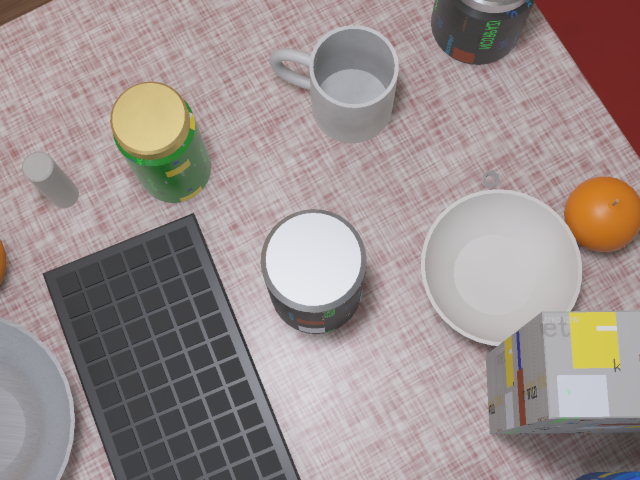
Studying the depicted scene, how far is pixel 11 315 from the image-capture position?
2.466ft

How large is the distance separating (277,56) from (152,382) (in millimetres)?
273

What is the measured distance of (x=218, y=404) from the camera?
2.348ft

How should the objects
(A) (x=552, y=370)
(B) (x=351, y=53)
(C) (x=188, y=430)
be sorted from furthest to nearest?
(B) (x=351, y=53)
(C) (x=188, y=430)
(A) (x=552, y=370)

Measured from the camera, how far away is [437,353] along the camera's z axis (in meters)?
0.740

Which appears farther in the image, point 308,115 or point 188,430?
point 308,115

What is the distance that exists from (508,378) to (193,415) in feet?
0.789

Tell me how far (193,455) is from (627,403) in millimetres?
334

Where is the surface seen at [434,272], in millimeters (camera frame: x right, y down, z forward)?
(90, 26, 737)

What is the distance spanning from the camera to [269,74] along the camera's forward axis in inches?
31.49

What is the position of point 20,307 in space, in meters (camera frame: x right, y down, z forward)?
(-0.242, 0.054, 0.753)

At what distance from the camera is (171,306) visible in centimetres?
73.8

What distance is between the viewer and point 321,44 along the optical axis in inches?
28.43

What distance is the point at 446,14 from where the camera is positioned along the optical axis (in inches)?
29.27

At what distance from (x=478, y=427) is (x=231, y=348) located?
0.202 meters

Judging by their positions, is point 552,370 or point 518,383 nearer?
point 552,370

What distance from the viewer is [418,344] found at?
2.434ft
